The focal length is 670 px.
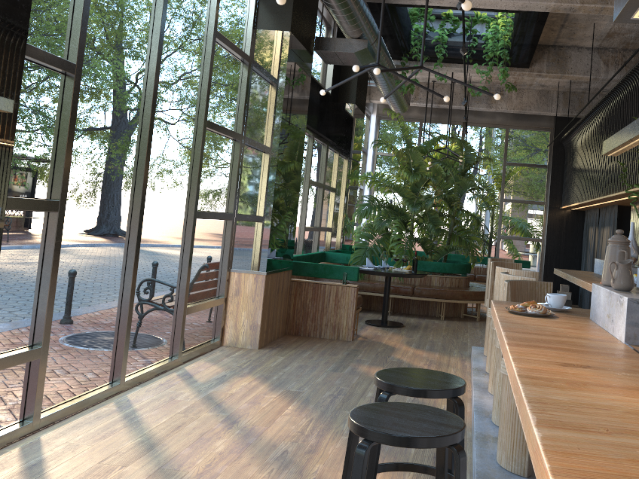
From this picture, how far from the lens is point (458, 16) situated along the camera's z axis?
10502 millimetres

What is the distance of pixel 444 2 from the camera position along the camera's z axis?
7.41 meters

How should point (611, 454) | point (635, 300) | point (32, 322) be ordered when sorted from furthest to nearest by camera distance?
1. point (32, 322)
2. point (635, 300)
3. point (611, 454)

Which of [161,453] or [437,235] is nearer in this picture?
[161,453]

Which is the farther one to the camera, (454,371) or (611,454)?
(454,371)

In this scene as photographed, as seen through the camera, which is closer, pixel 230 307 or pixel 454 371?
pixel 454 371

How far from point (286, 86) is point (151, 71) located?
2143 mm

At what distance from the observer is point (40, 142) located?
3.99 m

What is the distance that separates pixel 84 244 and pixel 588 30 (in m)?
7.71

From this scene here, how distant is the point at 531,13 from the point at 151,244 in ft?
16.9

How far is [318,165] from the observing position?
1062 centimetres

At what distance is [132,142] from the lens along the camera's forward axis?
497cm

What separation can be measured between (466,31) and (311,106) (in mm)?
2952

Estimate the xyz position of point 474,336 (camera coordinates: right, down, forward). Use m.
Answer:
(2.04, 1.28, 8.76)

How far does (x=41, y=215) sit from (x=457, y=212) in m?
7.99

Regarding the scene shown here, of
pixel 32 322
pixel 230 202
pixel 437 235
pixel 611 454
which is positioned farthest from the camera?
pixel 437 235

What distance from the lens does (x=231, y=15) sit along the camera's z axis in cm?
648

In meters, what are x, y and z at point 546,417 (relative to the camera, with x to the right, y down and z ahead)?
(0.41, 0.32, 1.20)

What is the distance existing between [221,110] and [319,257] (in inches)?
168

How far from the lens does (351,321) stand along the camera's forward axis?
307 inches

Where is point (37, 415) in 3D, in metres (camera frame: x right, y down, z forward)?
(-1.61, 1.00, 4.21)

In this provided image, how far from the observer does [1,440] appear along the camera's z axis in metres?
3.93

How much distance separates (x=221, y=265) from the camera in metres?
6.99
